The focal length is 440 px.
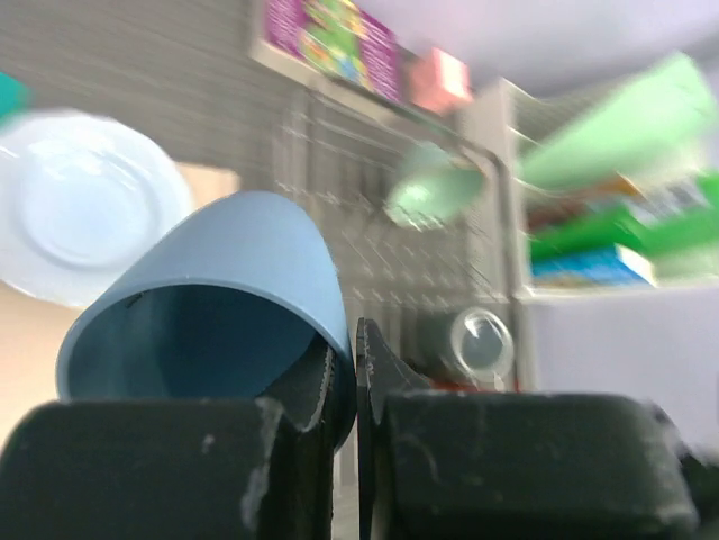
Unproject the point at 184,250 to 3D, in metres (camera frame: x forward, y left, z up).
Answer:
(0.111, 0.044, 0.006)

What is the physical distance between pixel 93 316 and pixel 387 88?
1.754ft

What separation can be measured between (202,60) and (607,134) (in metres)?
0.559

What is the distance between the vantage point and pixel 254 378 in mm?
163

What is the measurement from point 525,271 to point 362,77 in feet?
1.123

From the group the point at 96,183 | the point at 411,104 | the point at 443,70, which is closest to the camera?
the point at 96,183

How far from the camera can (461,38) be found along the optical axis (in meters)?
0.644

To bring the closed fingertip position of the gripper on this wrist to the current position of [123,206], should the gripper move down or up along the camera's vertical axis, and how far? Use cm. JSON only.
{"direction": "up", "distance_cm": 7.1}

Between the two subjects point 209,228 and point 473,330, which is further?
point 473,330

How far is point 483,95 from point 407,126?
154mm

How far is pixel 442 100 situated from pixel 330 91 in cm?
19.3

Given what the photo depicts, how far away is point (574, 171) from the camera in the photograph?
0.710 meters

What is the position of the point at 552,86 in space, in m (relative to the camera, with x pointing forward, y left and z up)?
(0.762, -0.334, 0.324)

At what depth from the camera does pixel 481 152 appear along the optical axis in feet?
2.227

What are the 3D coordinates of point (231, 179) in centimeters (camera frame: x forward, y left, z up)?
(40.8, 11.9, 8.6)

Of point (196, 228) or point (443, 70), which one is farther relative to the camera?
point (443, 70)

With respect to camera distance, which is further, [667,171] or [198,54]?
[667,171]

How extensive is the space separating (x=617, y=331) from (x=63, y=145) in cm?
81.6

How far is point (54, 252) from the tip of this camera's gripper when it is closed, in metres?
0.277

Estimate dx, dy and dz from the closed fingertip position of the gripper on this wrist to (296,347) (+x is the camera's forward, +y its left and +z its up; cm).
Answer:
(1.8, 2.1, -1.0)

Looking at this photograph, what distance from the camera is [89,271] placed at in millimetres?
323

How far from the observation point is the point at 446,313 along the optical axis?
497 mm

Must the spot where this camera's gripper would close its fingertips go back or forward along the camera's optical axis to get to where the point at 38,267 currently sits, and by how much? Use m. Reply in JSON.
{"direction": "forward", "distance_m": 0.158}

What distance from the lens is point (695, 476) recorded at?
25.8cm

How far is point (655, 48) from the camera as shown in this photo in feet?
2.254

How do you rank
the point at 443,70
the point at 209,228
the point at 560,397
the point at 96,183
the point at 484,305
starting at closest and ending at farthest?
the point at 560,397, the point at 209,228, the point at 96,183, the point at 443,70, the point at 484,305

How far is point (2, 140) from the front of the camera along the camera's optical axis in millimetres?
307
